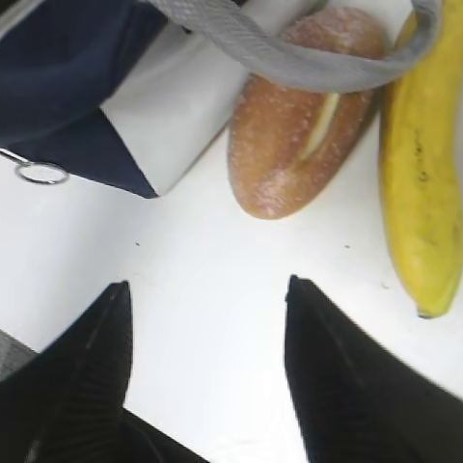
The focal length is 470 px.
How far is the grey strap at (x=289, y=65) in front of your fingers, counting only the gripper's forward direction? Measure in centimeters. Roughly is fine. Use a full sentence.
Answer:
Along the tool axis, the grey strap at (x=289, y=65) sits beyond the tool tip by 8 cm.
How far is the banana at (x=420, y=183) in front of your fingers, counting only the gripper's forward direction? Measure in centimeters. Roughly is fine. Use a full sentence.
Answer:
Along the tool axis, the banana at (x=420, y=183) sits beyond the tool tip by 10 cm.
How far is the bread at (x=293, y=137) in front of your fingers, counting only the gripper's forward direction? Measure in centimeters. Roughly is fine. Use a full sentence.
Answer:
Along the tool axis, the bread at (x=293, y=137) sits beyond the tool tip by 12 cm.
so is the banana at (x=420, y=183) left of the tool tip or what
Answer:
no
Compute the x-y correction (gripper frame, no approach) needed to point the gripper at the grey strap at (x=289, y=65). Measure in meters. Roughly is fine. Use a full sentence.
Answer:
To center the grey strap at (x=289, y=65) on the tool axis, the gripper moves 0.03 m to the right and 0.05 m up.
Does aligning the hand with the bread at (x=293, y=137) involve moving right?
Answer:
yes
